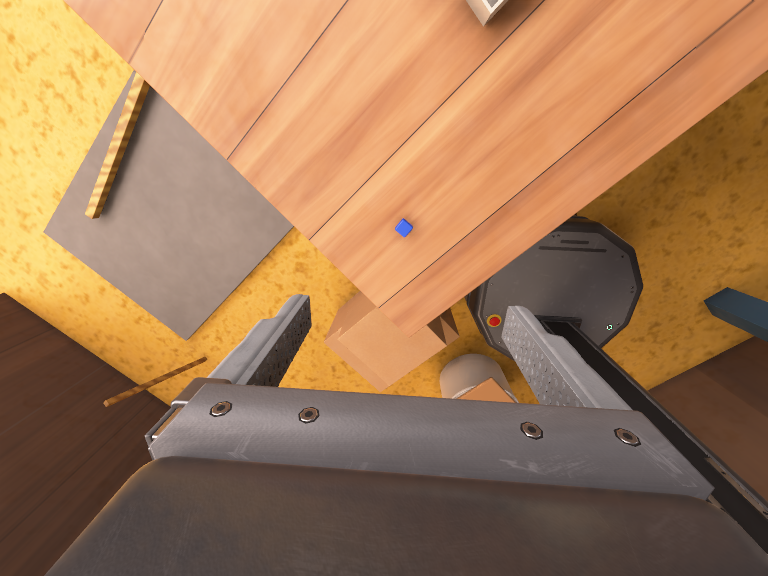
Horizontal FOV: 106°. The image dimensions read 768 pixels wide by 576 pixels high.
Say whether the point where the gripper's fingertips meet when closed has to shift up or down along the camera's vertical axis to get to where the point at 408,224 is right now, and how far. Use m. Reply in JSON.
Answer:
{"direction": "up", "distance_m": 0.097}

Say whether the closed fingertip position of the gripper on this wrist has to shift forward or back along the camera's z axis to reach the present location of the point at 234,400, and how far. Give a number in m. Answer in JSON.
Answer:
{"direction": "back", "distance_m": 0.092}

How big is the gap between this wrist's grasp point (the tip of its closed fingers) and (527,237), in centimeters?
29.8

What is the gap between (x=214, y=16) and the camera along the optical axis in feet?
1.040

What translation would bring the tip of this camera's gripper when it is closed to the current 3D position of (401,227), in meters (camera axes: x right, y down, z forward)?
(0.010, -0.094, 0.218)

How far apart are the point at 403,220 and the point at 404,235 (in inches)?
0.77

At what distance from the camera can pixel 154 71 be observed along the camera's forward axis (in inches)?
13.38

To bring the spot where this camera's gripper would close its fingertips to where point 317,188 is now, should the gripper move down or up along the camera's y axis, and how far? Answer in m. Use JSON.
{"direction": "up", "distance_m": 0.144}

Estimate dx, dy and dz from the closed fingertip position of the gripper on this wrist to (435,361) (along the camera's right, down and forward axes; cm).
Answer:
(22.8, 32.7, 120.6)

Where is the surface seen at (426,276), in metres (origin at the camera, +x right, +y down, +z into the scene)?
(0.060, -0.016, 0.417)

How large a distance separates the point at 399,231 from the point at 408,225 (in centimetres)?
1.4

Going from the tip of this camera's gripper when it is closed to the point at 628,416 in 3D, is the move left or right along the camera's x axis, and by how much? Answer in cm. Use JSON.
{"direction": "right", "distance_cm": 4.6}

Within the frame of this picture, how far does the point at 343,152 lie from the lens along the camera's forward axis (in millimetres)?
361

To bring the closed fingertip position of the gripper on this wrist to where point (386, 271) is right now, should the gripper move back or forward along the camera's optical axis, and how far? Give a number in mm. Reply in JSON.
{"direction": "forward", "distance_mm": 255}

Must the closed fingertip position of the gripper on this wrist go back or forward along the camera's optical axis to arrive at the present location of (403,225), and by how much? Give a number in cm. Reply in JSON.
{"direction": "forward", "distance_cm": 21.6}

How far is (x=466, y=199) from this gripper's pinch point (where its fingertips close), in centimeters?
26.4

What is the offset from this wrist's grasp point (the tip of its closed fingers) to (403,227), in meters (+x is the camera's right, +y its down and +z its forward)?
(0.013, -0.094, 0.217)

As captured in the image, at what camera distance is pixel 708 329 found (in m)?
1.227

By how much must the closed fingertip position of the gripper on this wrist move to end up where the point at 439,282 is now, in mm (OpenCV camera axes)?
(67, -23, 256)

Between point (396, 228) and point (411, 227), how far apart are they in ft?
0.064
